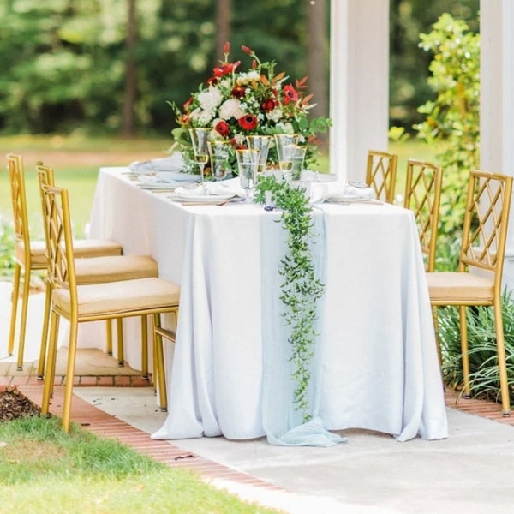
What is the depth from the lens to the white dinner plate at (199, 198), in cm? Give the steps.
Edge pixels: (170, 197), (232, 199)
Physical size parallel to the image plane ~ 25.7 cm
Size in pixels = sqrt((232 - 170)**2 + (199 - 197)**2) = 62 px
Focal length ~ 1880 px
Depth = focal length * physical size / size in pixels = 1880 * 25.7 / 62 = 779.3 cm
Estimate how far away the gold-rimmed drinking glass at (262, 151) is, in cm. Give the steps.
Edge pixels: (259, 135), (259, 174)
Physical size parallel to the image plane ~ 16.5 cm
Size in pixels = 174 - 135 = 39 px
Depth = focal length * physical size / size in pixels = 1880 * 16.5 / 39 = 795.4 cm
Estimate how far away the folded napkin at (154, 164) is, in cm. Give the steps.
Edge pixels: (130, 170), (183, 157)
Physical size parallel to the image plane ~ 28.2 cm
Size in pixels = sqrt((183 - 130)**2 + (170 - 157)**2) = 55 px
Depth = focal length * physical size / size in pixels = 1880 * 28.2 / 55 = 963.9 cm
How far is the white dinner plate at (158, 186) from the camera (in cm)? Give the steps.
Edge pixels: (137, 185), (180, 185)
Physical size parallel to the image plane ~ 20.4 cm
Size in pixels = 180 - 137 = 43 px
Depth = focal length * physical size / size in pixels = 1880 * 20.4 / 43 = 891.9 cm
